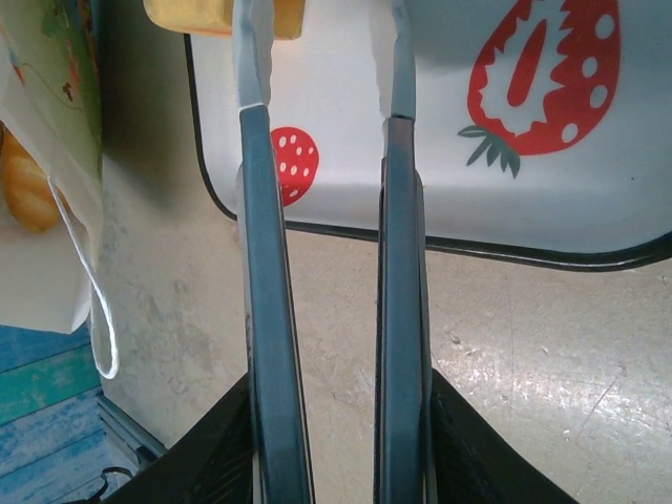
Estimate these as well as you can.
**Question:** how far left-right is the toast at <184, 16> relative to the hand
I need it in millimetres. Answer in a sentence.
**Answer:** The lateral offset of the toast at <184, 16> from the gripper fingertips is 71 millimetres left.

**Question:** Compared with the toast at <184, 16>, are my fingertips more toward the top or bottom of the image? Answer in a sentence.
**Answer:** The fingertips are nearer the bottom of the image than the toast at <184, 16>.

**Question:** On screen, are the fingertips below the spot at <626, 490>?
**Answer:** No.

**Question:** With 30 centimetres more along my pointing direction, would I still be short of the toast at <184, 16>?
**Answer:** No.

